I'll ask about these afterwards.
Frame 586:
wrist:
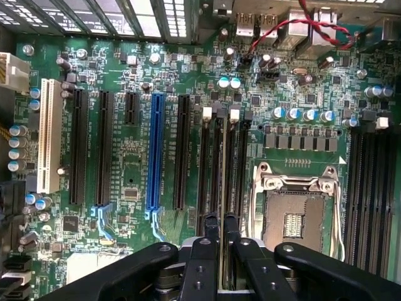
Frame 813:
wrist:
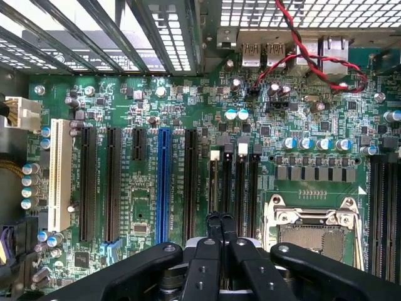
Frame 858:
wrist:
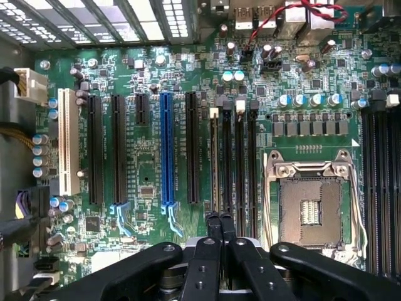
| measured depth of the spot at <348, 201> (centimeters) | 20.1 |
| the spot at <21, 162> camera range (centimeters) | 20.1 |
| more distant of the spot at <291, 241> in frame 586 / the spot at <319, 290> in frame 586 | spot at <291, 241> in frame 586 |
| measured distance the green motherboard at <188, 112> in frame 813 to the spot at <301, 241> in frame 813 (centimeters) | 13.3 |
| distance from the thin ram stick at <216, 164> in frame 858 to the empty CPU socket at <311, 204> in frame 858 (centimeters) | 8.5 |
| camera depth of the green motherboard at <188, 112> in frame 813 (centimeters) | 19.6 |
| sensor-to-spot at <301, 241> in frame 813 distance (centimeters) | 19.0 |
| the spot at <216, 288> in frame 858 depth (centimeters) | 7.5 |
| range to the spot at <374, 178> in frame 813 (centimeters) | 18.8 |
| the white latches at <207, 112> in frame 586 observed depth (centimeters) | 18.2 |
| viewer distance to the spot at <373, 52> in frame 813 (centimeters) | 18.1 |
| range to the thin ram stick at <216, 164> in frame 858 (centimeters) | 20.2 |
